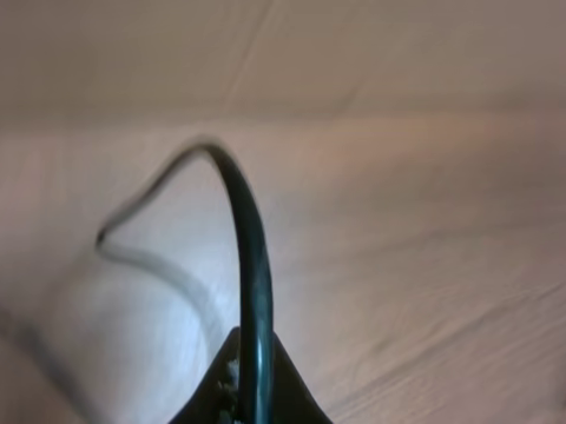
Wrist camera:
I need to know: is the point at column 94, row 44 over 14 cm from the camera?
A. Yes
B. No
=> A
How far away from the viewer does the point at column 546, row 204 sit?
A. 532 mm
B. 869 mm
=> A
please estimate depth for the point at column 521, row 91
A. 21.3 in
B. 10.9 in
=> A
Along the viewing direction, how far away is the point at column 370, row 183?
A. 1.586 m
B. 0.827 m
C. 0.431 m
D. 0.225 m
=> C
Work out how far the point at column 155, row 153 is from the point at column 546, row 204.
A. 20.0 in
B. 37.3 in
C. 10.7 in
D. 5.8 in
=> A
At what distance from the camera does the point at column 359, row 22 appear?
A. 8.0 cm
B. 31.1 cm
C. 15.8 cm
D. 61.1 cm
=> B
